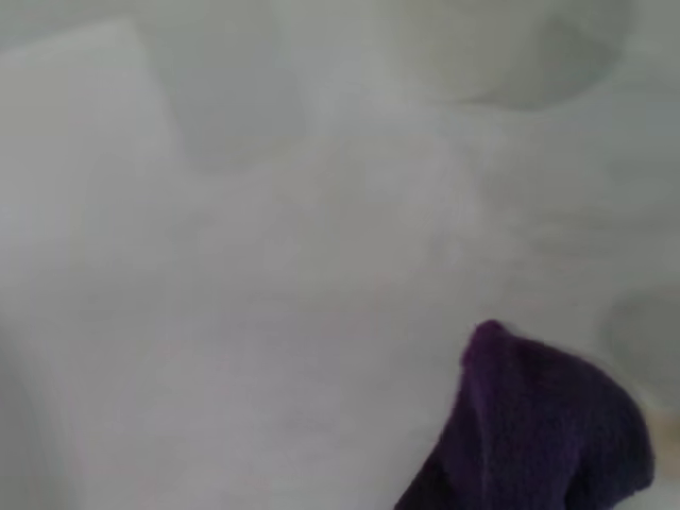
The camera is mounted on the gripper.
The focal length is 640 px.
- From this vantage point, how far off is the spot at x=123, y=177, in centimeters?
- approximately 22.4 centimeters
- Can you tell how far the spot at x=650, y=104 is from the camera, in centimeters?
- approximately 21.5 centimeters
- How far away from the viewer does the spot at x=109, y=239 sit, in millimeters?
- approximately 221 millimeters
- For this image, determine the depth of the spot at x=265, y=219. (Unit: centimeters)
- approximately 21.7 centimeters
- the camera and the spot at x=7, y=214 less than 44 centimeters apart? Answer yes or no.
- yes
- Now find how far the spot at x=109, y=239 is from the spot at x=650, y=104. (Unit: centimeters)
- approximately 18.7 centimeters
